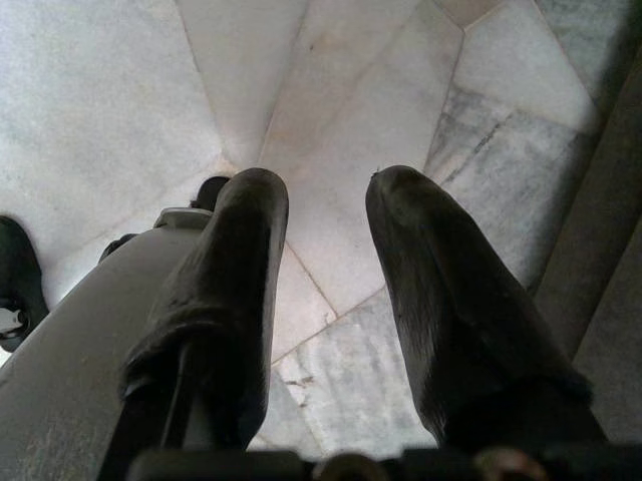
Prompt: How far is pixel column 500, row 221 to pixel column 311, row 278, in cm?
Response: approx. 32.4 centimetres

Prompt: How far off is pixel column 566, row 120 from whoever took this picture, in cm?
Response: approx. 64.3 centimetres

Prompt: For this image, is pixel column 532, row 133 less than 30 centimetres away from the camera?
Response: no

